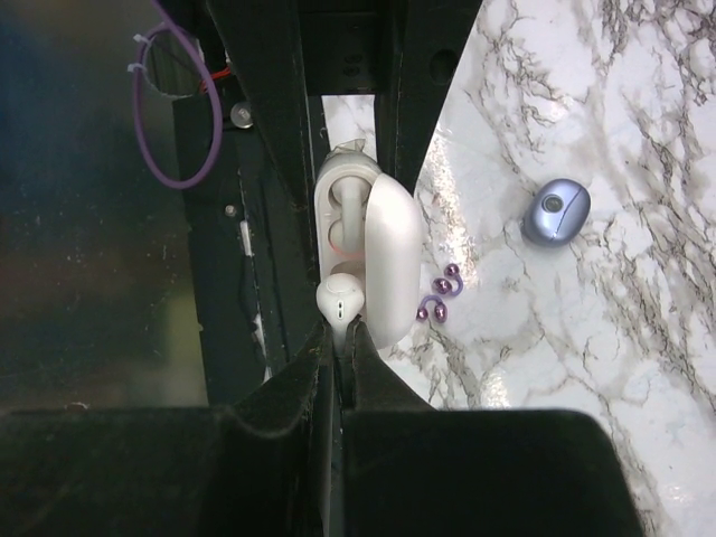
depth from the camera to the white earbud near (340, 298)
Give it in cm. Approx. 13.8 cm
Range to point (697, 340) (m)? Approx. 0.378 m
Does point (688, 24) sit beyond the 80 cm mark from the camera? No
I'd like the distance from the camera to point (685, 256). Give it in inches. Approx. 15.3 in
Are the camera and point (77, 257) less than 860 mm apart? Yes
